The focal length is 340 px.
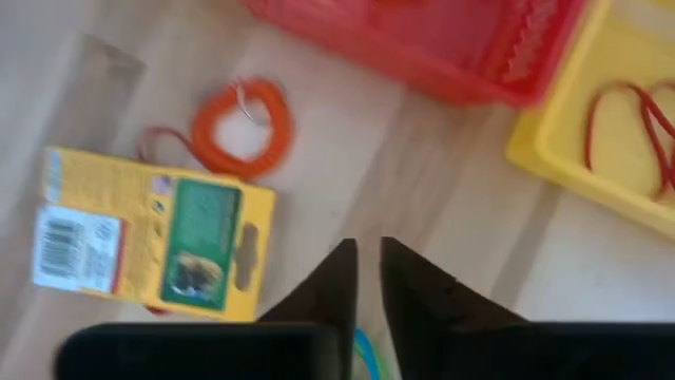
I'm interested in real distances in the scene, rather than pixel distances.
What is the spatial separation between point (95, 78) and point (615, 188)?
0.251 meters

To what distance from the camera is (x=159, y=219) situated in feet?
0.547

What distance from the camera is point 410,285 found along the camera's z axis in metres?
0.073

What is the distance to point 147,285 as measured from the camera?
168 millimetres

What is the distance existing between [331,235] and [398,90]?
0.284 ft

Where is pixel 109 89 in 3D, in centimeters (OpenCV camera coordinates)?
(-12.4, -5.6, 18.2)

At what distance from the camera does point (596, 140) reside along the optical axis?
0.185 meters

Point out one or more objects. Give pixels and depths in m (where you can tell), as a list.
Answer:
- yellow card packet [149, 232]: 0.167 m
- orange coil [244, 127]: 0.182 m
- red rubber band [633, 117]

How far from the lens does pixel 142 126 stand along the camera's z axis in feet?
0.598

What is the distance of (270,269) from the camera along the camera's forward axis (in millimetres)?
183

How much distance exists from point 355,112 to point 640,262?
0.178 m

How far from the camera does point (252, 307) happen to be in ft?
0.557

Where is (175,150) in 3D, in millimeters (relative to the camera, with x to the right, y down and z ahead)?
(-88, -23, 182)

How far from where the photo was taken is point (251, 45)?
0.183 meters

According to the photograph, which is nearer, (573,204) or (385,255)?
(385,255)

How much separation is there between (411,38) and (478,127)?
0.060 m

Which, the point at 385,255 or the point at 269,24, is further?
the point at 269,24
